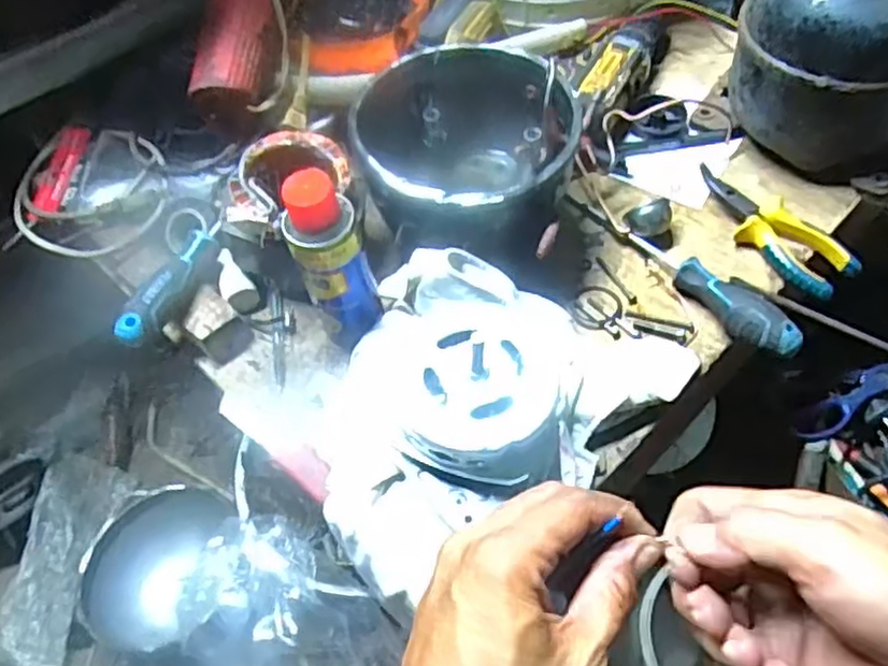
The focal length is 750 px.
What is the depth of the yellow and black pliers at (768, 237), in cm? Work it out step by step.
Edges: (700, 166), (860, 271)
Actual size parallel to the image plane ≈ 16.4 cm
Apparent size = sqrt((860 - 700)^2 + (271 - 166)^2) = 191 px
Distance = focal length * actual size / apparent size = 750 * 16.4 / 191 = 64.4 cm
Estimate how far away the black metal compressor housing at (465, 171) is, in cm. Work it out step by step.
Edges: (347, 136), (581, 136)
Actual size parallel to the image plane ≈ 19.8 cm
Apparent size = 581 - 347 = 234 px
Distance = focal length * actual size / apparent size = 750 * 19.8 / 234 = 63.5 cm
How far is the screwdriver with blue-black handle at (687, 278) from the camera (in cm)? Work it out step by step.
Edges: (566, 196), (798, 351)
Actual size parallel to the image plane ≈ 23.2 cm
Apparent size = sqrt((798 - 566)^2 + (351 - 196)^2) = 279 px
Distance = focal length * actual size / apparent size = 750 * 23.2 / 279 = 62.4 cm
